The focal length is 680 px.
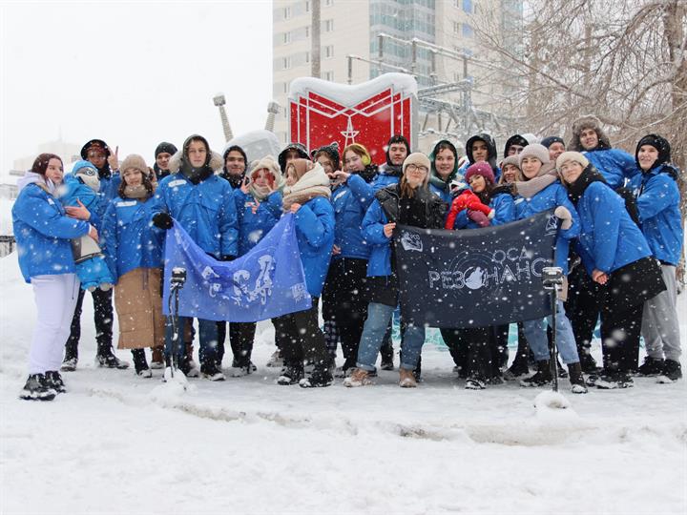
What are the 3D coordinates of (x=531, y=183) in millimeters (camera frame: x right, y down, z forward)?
(1609, -631, 5844)

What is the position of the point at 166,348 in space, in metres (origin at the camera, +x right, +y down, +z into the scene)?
(-1.61, 0.83, 6.21)

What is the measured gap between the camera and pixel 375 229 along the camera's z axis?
5.93m

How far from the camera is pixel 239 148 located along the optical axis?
7.35 metres

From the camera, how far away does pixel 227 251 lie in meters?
6.63

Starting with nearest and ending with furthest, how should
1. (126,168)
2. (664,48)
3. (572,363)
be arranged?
(572,363) → (126,168) → (664,48)

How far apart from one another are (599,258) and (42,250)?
15.3ft

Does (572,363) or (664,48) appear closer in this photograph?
(572,363)

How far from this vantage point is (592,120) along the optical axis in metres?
6.75

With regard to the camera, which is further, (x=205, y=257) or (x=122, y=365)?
(x=122, y=365)

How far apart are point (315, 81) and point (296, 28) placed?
201ft

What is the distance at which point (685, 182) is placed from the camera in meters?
12.1

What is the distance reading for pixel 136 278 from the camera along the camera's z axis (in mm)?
6738

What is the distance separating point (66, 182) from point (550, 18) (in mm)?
10752

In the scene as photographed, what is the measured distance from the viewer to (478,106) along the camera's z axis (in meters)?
19.2

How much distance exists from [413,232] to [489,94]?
11.3 meters

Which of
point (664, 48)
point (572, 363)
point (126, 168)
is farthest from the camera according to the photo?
point (664, 48)

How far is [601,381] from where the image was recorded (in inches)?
232

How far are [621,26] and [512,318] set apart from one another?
9.66 meters

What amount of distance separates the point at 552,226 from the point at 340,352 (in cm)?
414

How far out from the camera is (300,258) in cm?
607

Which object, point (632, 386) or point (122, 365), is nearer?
point (632, 386)

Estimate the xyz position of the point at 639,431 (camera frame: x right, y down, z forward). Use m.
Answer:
(1.87, 1.10, 4.33)
